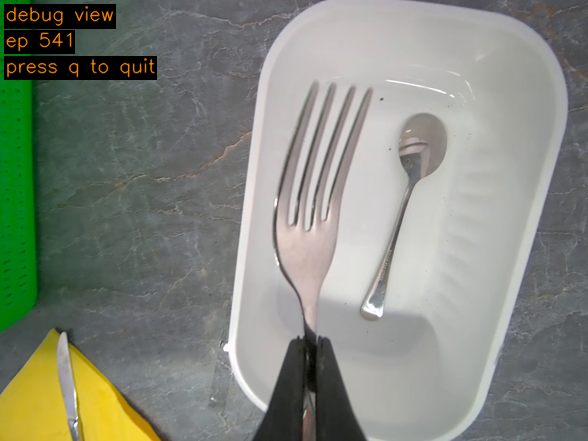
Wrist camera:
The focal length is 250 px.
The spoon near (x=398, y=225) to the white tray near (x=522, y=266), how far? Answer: 81 millimeters
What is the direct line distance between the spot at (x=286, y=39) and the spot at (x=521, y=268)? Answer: 176 millimeters
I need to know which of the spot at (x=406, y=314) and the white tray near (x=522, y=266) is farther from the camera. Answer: The spot at (x=406, y=314)
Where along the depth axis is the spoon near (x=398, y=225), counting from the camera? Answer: 199 millimeters
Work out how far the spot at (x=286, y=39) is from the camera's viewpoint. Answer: 133 millimeters
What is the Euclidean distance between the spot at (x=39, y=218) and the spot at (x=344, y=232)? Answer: 294 millimeters
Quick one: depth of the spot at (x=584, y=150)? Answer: 174 millimeters
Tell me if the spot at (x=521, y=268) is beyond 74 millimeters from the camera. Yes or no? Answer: Yes
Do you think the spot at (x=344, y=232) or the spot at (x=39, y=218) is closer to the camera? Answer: The spot at (x=344, y=232)
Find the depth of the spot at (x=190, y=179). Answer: 225 millimeters
